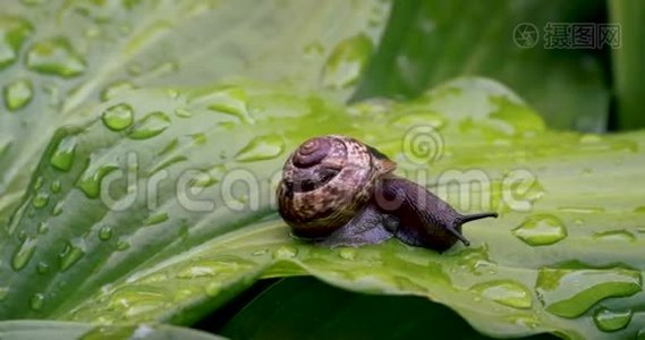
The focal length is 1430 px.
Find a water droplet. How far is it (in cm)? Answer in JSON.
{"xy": [583, 288], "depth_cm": 24.7}
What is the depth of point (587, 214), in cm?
26.4
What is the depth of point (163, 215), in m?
0.276
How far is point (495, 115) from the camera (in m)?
0.324
